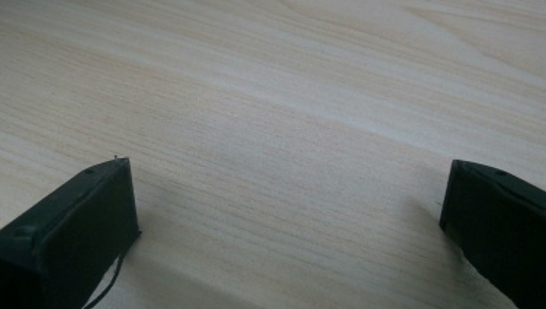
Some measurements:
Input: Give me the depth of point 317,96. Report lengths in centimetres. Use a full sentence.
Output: The camera sees point 317,96 at a depth of 11.8 cm.
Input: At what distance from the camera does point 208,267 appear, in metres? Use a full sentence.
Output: The z-distance from the camera to point 208,267 is 0.091 m.
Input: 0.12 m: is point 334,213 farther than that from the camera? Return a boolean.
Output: False
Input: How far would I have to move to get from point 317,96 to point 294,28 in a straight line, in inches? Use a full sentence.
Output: A string stretched from point 317,96 to point 294,28 would measure 1.4 in.
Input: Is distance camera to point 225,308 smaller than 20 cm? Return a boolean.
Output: True
